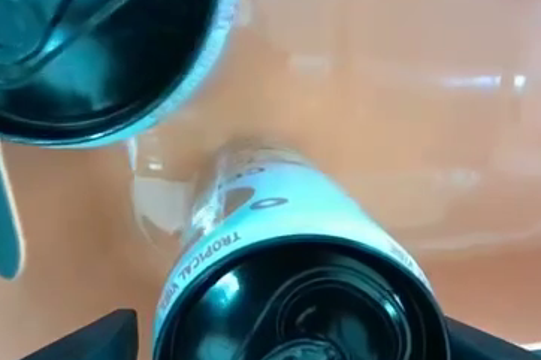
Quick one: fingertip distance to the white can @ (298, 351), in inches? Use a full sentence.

The white can @ (298, 351) is located 1.0 inches from the end effector's fingertips.

